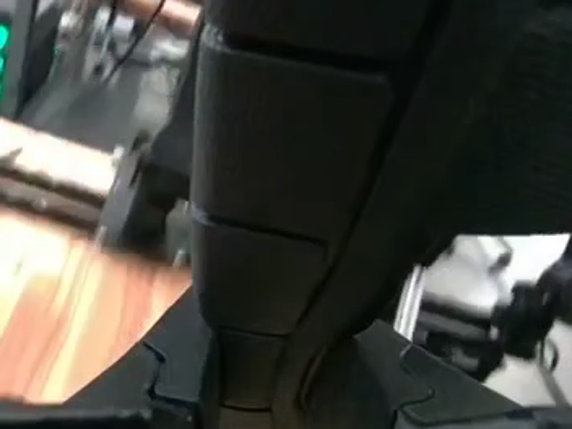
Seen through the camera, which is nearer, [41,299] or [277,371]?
[277,371]

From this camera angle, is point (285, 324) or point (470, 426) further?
point (285, 324)

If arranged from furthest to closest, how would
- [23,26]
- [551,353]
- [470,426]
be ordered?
[23,26] > [551,353] > [470,426]

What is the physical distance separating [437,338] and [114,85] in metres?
2.171

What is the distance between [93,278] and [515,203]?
0.641 meters

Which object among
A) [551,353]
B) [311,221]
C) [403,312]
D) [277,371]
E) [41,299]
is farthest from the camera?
[551,353]

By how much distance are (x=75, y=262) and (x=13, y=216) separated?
4.24 inches

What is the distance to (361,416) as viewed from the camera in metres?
0.066

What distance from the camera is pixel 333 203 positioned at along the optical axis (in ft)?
0.208

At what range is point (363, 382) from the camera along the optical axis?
66 millimetres

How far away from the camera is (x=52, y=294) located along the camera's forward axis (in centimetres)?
59.1

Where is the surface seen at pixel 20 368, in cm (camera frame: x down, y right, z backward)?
(15.7, -27.0, -50.6)

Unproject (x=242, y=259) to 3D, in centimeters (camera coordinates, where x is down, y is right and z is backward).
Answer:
(0.6, -0.6, -7.1)

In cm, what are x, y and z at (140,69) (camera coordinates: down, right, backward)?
(-78.7, -78.9, -276.8)

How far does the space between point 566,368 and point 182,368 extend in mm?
3049

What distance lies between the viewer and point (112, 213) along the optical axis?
70.2cm

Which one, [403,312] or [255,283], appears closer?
[255,283]

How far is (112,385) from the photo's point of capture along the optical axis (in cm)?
6.2

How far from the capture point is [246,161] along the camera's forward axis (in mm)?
61

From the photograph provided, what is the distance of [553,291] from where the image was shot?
82.1cm

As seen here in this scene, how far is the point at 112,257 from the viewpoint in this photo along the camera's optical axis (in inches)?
26.71

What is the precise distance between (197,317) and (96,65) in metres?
2.745

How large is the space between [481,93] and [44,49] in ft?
7.670
